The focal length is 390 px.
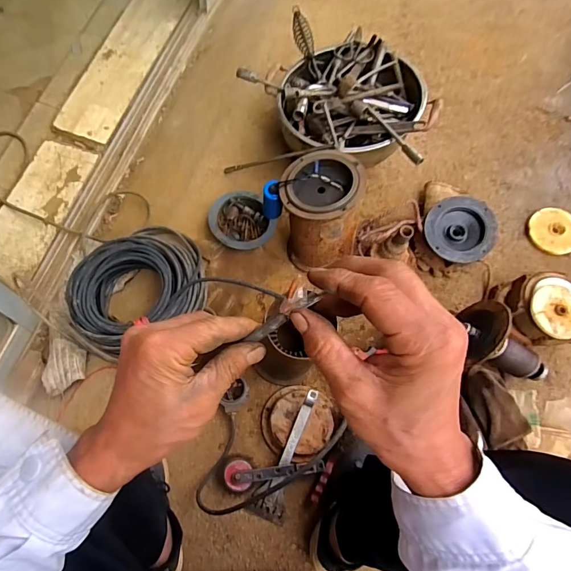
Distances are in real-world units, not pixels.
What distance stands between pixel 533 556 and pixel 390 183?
904mm

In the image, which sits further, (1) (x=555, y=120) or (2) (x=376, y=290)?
(1) (x=555, y=120)

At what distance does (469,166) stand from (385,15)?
52.6cm

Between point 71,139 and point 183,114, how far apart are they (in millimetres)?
302

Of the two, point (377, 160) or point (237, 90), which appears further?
point (237, 90)

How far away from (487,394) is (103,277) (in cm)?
72.6

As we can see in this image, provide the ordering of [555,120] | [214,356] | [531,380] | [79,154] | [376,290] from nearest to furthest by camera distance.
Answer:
1. [376,290]
2. [214,356]
3. [531,380]
4. [79,154]
5. [555,120]

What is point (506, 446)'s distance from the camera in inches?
25.45

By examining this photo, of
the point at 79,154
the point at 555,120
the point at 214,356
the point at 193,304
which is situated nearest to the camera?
the point at 214,356

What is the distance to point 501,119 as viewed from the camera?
3.823ft

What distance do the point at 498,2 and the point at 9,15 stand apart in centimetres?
139.2

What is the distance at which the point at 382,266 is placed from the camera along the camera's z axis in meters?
0.258

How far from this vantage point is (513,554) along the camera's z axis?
0.731 ft

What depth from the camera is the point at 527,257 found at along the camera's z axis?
3.315 ft

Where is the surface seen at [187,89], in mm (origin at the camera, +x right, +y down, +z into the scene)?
(-287, -514, 1132)

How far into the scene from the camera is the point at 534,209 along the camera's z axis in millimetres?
1049

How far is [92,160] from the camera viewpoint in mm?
1003

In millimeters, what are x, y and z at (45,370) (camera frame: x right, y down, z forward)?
(-506, 178, 717)

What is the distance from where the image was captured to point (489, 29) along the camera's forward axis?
4.269 feet

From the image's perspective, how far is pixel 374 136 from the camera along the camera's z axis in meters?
0.936

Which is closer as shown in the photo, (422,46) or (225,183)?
(225,183)

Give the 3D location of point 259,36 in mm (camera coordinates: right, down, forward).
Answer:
(-96, -652, 1195)

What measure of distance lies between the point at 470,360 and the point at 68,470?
0.742 m
